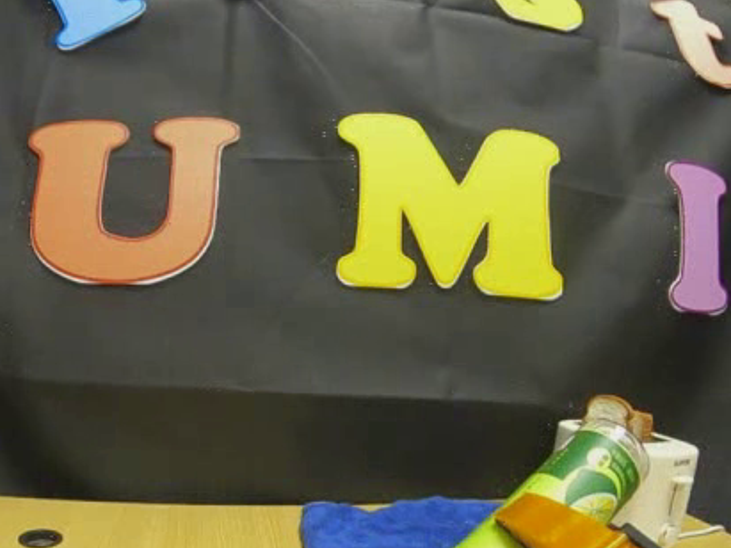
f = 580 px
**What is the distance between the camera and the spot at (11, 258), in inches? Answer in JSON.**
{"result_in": 27.3}

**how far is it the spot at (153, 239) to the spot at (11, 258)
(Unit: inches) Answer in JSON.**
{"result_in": 8.2}

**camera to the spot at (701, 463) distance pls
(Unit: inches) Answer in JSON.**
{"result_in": 32.6}

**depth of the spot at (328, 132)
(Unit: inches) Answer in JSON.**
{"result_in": 32.7}

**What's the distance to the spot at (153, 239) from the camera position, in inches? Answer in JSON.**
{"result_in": 29.5}

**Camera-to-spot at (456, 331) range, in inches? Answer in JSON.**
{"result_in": 31.2}

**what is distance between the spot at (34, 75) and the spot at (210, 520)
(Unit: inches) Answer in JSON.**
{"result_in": 32.8}

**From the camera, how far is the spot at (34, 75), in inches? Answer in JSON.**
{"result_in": 30.7}

